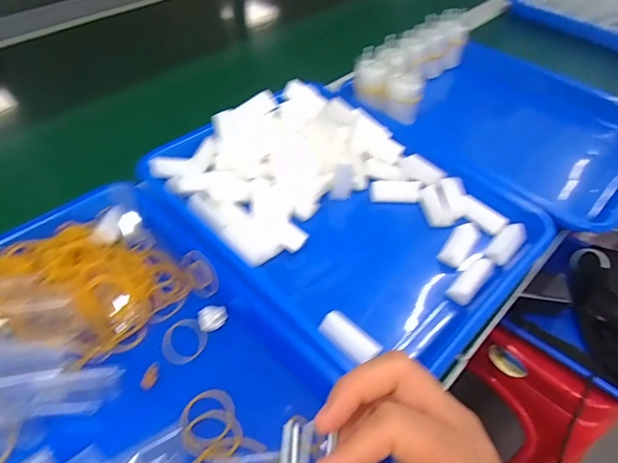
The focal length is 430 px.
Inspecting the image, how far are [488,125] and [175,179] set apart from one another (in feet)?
1.509

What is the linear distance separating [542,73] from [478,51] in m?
0.092

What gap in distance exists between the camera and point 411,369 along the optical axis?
7.99 inches

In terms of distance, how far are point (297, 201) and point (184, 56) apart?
2.358 metres

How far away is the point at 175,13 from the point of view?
85.44 inches

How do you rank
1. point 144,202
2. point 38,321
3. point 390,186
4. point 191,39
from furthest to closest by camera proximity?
point 191,39 > point 390,186 > point 144,202 > point 38,321

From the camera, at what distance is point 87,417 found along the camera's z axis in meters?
0.279

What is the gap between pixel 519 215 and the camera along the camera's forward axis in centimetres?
40.7

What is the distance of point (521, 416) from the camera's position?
0.673 meters

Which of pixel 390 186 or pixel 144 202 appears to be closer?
pixel 144 202

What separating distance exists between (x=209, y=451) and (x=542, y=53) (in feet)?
2.823

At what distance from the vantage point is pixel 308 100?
481 millimetres

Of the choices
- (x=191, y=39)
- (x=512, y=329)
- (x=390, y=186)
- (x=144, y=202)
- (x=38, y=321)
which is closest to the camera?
(x=38, y=321)

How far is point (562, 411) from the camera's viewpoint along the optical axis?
24.25 inches

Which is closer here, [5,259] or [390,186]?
[5,259]

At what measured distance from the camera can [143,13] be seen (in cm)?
221.3

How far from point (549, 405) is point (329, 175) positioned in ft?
1.634

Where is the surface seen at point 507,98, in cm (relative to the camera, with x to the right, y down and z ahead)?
(27.8, -18.7, 60.4)

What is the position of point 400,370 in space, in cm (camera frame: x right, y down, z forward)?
(4.3, 6.6, 20.3)

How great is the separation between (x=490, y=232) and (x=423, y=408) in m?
0.252

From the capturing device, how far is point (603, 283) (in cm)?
65.9

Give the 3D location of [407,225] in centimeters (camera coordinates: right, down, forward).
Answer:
(9.6, -0.6, 41.8)

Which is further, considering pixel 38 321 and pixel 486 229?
pixel 486 229
